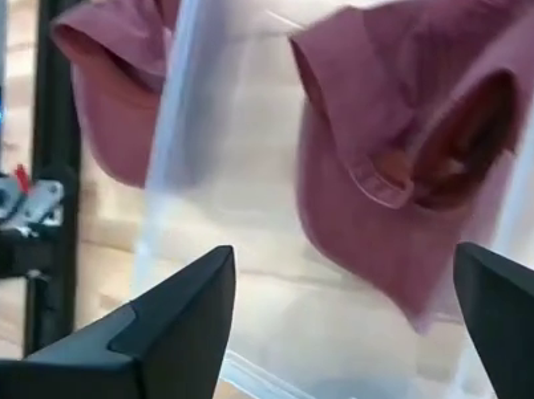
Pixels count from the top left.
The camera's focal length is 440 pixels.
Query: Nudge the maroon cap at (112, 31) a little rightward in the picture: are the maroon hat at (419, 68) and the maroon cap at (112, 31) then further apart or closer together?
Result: Closer together
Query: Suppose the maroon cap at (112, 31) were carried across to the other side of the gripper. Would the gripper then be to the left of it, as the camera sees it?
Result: Yes
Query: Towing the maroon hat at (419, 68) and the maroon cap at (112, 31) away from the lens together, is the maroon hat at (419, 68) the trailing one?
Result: Yes
